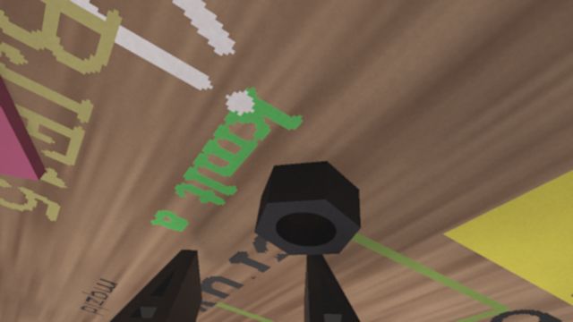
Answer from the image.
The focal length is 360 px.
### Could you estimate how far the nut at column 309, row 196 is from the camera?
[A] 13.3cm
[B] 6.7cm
[B]

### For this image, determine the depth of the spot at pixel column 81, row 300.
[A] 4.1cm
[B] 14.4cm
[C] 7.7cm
[B]

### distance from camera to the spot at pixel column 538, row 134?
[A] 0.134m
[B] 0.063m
[B]

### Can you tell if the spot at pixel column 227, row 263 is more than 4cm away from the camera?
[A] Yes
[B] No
[A]

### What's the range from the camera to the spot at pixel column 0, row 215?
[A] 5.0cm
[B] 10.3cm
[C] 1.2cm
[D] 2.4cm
[B]

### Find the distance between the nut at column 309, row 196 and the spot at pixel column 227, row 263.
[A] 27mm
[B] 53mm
[B]

